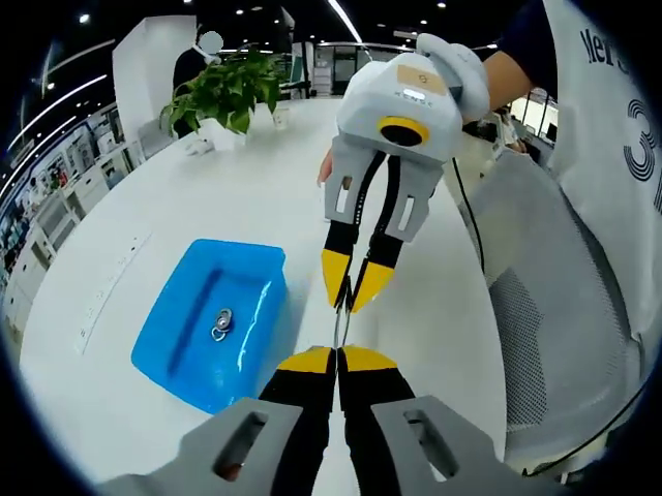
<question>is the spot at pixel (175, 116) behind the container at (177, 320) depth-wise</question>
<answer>Yes.</answer>
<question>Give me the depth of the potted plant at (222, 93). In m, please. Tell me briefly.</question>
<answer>Somewhere near 0.41 m.</answer>
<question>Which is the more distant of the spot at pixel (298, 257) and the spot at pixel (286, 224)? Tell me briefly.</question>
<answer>It's the spot at pixel (286, 224).</answer>
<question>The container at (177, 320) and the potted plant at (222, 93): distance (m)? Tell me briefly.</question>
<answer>Best guess: 0.55 m.</answer>
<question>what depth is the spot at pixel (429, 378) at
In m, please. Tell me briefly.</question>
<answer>0.17 m, roughly.</answer>
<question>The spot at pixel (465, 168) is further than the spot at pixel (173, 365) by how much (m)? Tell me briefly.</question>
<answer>The spot at pixel (465, 168) sits 2.10 m further back.</answer>
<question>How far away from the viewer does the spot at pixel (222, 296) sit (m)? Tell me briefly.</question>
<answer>Approximately 0.23 m.</answer>
